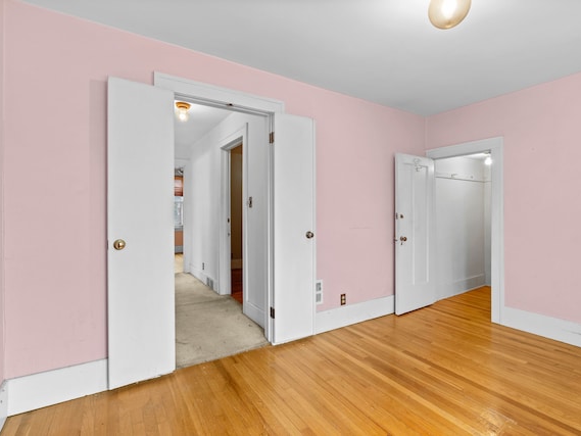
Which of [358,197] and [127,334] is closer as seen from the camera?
[127,334]

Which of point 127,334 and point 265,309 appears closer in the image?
point 127,334

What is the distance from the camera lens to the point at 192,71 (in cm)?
231

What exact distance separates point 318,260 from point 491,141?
92.9 inches

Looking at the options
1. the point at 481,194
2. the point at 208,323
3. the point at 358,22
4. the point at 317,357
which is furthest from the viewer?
the point at 481,194

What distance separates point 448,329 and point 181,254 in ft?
25.7

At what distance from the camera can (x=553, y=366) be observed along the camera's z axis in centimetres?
229

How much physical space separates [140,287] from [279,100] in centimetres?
194

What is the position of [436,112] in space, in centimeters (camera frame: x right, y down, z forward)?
(187, -134, 376)

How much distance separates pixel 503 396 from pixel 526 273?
164cm

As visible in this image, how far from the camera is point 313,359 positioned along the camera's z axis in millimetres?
2395

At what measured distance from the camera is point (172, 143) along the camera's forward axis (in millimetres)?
2139

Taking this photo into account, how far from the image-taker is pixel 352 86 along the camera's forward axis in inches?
116

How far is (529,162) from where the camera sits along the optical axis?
2990 mm

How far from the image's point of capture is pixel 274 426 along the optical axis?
5.38 ft

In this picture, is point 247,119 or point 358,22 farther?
point 247,119

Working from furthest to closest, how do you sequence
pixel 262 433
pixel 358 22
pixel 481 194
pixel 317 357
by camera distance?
pixel 481 194, pixel 317 357, pixel 358 22, pixel 262 433

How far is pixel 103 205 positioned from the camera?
198 centimetres

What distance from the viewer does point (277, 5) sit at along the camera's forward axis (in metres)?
1.80

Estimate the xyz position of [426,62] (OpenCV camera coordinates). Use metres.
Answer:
(1.15, -1.32, 2.49)

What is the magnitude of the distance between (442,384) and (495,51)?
253 centimetres

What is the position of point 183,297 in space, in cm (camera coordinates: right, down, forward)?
(-150, 112, 413)

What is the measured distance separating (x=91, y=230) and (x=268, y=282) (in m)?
1.45
